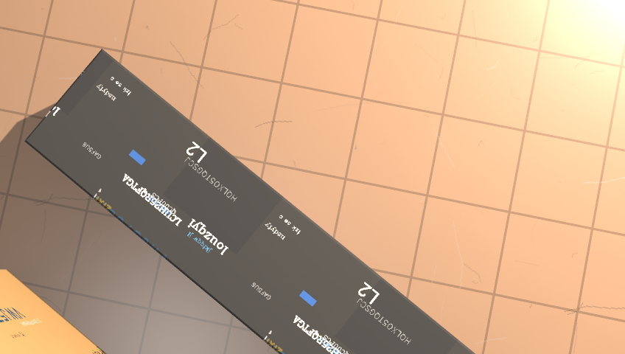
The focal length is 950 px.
How much distance lies between pixel column 376, row 342 and pixel column 531, row 344, point to point?
[A] 7 centimeters [B] 3 centimeters
=> [A] 7 centimeters
Along the viewing direction, how far away is pixel column 531, row 344?
[A] 9 centimeters [B] 37 centimeters [C] 18 centimeters
=> [B] 37 centimeters
Can you estimate how far pixel column 149, row 202 is from pixel column 460, row 234?
[A] 12 centimeters [B] 7 centimeters [C] 21 centimeters [D] 4 centimeters
=> [A] 12 centimeters
Camera-to-pixel column 460, row 234 range?
[A] 37 centimeters [B] 76 centimeters
=> [A] 37 centimeters
Need depth of pixel column 154, row 20 from the camera.
[A] 75 centimeters [B] 39 centimeters
=> [B] 39 centimeters
